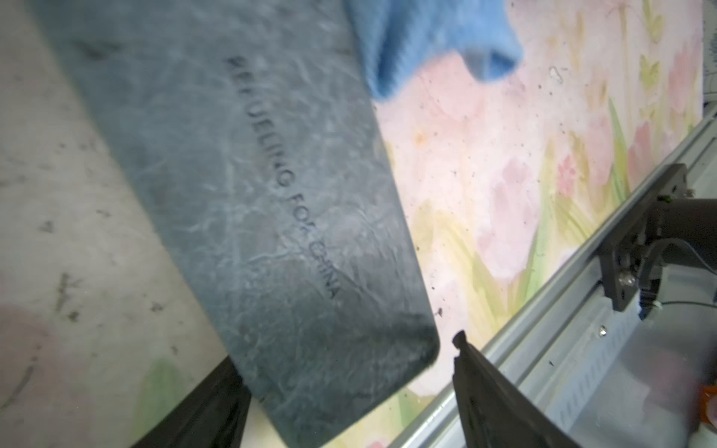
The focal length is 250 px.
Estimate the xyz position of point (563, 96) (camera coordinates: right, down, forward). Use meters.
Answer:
(0.156, -0.085, 0.186)

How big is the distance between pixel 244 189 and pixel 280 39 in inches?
1.43

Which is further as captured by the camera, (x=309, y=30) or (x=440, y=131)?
(x=440, y=131)

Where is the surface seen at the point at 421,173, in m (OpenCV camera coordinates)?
(0.035, -0.022, 0.132)

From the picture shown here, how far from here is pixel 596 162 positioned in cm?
21.5

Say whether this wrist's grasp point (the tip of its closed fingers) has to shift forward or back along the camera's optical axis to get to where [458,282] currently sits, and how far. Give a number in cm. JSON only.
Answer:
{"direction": "forward", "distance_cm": 5.4}

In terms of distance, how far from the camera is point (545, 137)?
0.589 feet

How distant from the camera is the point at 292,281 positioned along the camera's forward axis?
7.2 cm

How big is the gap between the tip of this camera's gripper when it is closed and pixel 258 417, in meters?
0.047

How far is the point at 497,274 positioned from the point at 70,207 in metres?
0.204

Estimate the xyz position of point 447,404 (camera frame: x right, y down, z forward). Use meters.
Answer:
(0.057, 0.105, 0.152)

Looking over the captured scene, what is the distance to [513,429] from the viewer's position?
62 mm

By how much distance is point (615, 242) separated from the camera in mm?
226

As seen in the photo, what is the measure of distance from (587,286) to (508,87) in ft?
0.614

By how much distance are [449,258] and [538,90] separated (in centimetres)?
13.0

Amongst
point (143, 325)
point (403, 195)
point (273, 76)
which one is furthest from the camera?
point (403, 195)

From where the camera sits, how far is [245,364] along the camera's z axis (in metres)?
0.070

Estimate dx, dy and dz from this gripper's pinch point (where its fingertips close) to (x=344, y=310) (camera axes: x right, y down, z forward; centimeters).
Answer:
(-0.3, -2.3, -1.6)

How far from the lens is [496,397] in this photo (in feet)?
0.225

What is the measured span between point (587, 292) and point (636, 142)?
15.2cm

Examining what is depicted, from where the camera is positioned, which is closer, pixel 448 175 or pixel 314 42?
pixel 314 42

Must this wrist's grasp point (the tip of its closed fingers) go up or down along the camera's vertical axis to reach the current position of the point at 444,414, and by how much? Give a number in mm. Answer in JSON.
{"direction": "down", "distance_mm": 60}

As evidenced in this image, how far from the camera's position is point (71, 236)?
7.5 cm

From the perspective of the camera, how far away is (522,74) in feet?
0.536

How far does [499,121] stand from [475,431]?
151 mm

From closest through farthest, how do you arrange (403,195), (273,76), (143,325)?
1. (273,76)
2. (143,325)
3. (403,195)

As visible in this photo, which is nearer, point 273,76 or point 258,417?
point 273,76
